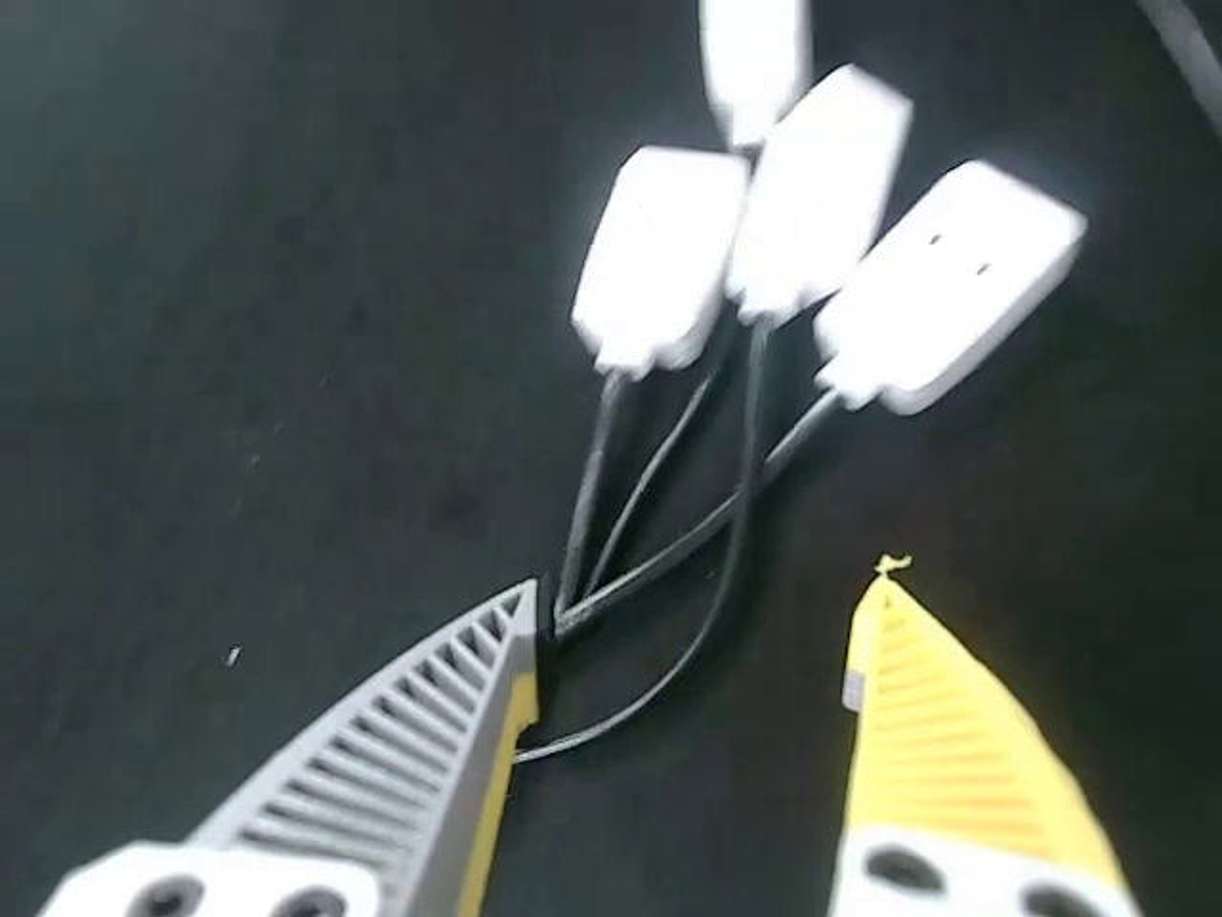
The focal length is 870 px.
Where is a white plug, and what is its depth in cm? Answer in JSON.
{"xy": [986, 243], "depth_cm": 18.0}
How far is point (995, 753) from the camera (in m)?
0.090
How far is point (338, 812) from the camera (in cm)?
8.3
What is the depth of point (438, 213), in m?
0.243
